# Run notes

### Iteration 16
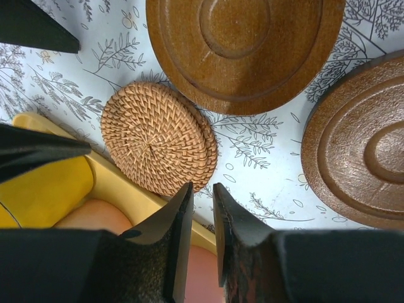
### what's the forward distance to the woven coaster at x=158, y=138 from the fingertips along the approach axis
52 millimeters.

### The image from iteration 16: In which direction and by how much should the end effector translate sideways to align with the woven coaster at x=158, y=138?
Left by 35 millimeters.


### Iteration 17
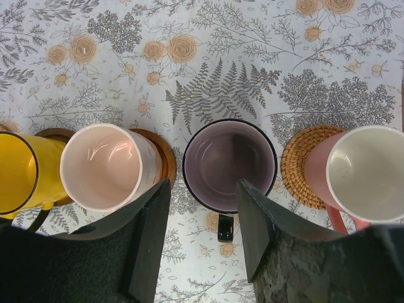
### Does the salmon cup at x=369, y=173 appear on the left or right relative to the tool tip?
Right.

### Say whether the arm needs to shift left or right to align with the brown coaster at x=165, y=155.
Left.

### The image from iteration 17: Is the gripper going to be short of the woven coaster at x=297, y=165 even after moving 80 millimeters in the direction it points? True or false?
True.

